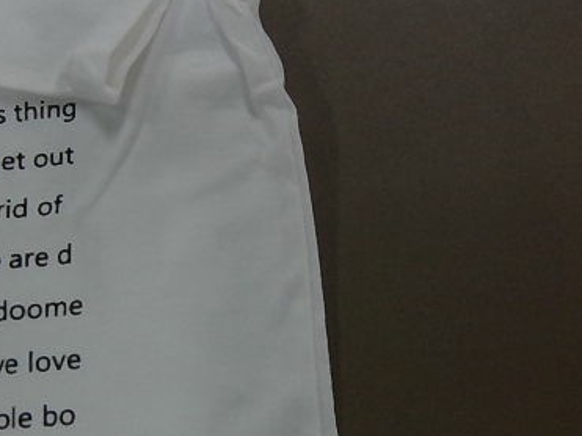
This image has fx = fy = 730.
Operator: Does the surface at (66, 65) lie beyond 6.7 inches of the camera? Return a boolean.
Robot: true
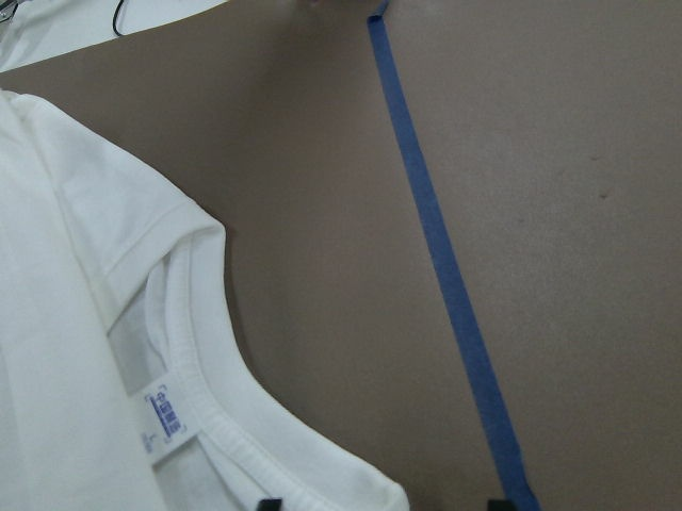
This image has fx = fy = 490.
Operator: Does the surface at (382, 93) lie beyond 20 inches of the camera? Return a boolean.
Robot: false
